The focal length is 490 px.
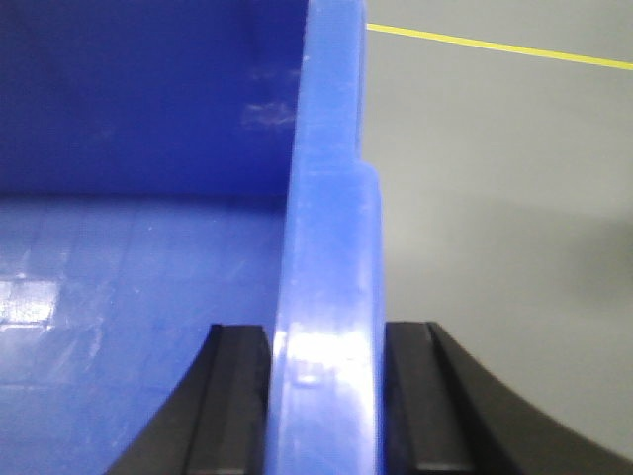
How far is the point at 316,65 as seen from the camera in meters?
0.127

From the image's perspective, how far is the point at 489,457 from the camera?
2.73 inches

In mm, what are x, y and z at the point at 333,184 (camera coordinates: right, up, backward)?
(4, 8, -106)

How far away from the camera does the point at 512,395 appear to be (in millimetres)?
83

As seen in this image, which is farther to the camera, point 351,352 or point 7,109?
point 7,109

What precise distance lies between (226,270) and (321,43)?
187 millimetres

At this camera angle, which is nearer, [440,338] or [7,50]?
[440,338]

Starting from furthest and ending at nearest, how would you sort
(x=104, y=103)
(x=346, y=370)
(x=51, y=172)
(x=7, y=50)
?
1. (x=51, y=172)
2. (x=104, y=103)
3. (x=7, y=50)
4. (x=346, y=370)

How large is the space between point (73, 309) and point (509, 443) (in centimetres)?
28.2

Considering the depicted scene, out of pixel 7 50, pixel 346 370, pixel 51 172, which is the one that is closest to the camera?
pixel 346 370

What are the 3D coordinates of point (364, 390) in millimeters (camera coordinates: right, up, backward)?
(8, -29, -83)

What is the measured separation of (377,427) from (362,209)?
4.2 cm

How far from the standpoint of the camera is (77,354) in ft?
0.916

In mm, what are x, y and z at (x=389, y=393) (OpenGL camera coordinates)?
(14, -32, -92)

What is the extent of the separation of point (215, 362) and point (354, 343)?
28 mm

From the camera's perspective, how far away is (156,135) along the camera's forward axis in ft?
0.863

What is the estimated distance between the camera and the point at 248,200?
314 mm

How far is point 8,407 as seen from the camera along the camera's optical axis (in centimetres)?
26.1

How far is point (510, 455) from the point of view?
6.4cm

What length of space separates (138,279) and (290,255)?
0.224 meters

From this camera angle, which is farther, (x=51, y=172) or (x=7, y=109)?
(x=51, y=172)

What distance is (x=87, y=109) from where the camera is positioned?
24.9 cm

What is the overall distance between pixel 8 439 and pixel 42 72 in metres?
0.188
